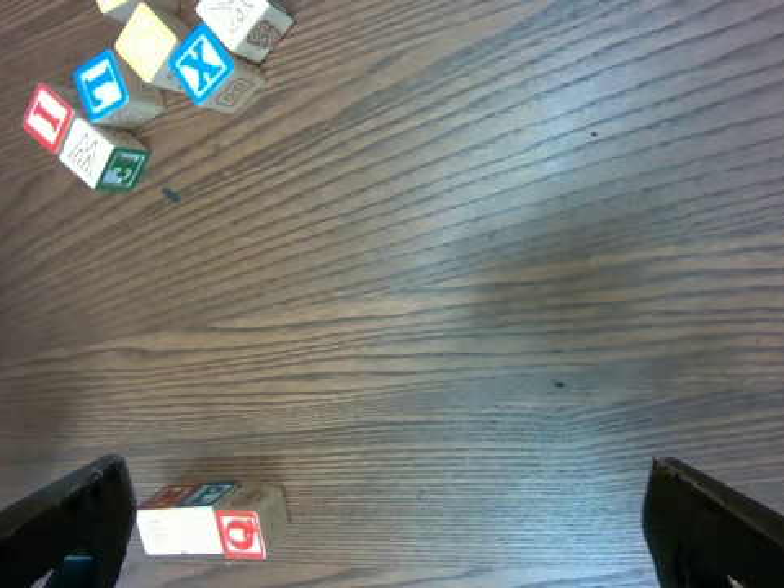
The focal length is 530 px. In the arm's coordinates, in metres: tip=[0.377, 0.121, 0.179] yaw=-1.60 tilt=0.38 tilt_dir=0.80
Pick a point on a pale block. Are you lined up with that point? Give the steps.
Pale block: pixel (152, 35)
Spot straight below the gripper: (491, 301)
Offset right in the picture ≈ -0.175 m
Offset up in the picture ≈ 0.133 m
Picture right, in the arm's axes = (cos(yaw), sin(yaw)) = (cos(-1.60), sin(-1.60)) = (-0.029, -1.000)
Picture up, in the arm's axes = (-sin(yaw), cos(yaw)) = (1.000, -0.029)
Move = offset right × picture right + offset up × picture up = -0.175 × (-0.029, -1.000) + 0.133 × (1.000, -0.029) = (0.138, 0.171) m
Goal = tip + move = (0.377, 0.121) + (0.138, 0.171) = (0.515, 0.292) m
Length of the move = √(0.138² + 0.171²) = 0.220 m
Lined up (within 0.02 m)? 0.220 ≥ 0.02, so no
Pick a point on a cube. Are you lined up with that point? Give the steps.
Cube: pixel (221, 80)
Spot straight below the gripper: (491, 301)
Offset right in the picture ≈ -0.136 m
Offset up in the picture ≈ 0.108 m
Picture right, in the arm's axes = (cos(yaw), sin(yaw)) = (cos(-1.60), sin(-1.60)) = (-0.029, -1.000)
Picture up, in the arm's axes = (-sin(yaw), cos(yaw)) = (1.000, -0.029)
Move = offset right × picture right + offset up × picture up = -0.136 × (-0.029, -1.000) + 0.108 × (1.000, -0.029) = (0.112, 0.133) m
Goal = tip + move = (0.377, 0.121) + (0.112, 0.133) = (0.489, 0.254) m
Length of the move = √(0.112² + 0.133²) = 0.174 m
Lined up (within 0.02 m)? 0.174 ≥ 0.02, so no
